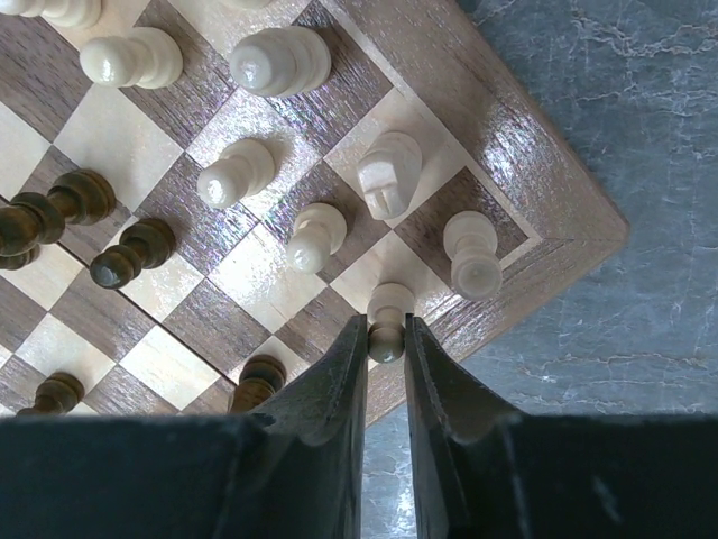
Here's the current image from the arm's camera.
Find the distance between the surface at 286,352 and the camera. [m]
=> About 0.179 m
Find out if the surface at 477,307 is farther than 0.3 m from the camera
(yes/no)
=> No
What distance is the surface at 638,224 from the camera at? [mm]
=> About 165 mm
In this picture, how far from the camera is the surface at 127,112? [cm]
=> About 14.9 cm
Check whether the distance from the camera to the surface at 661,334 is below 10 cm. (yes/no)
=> No
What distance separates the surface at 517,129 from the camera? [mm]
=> About 135 mm
